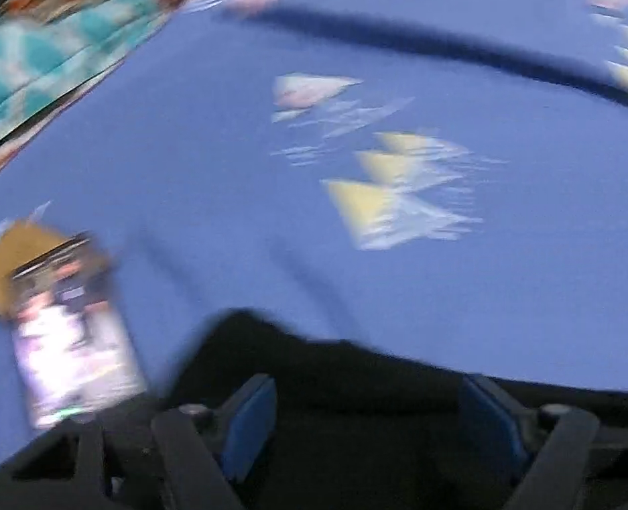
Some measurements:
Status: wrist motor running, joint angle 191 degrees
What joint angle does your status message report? The status message reports a joint angle of 191 degrees.
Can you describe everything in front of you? I'm looking down at a blue sheet printed with pale yellow and white triangles, with a phone on the left whose screen is lit and a brown item partly under it. A teal patterned fabric shows in the top left corner. Dark gripper fingers with blue pads and something black fill the bottom of the view.
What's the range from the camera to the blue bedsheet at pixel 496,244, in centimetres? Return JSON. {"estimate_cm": 29.2}
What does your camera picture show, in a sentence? It shows a slightly blurry view of a blue printed sheet with a lit phone lying on it, seen past my gripper's fingers.
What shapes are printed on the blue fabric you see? Yellow and white triangles
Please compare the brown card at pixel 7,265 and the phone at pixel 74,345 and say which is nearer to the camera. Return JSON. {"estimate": "phone"}
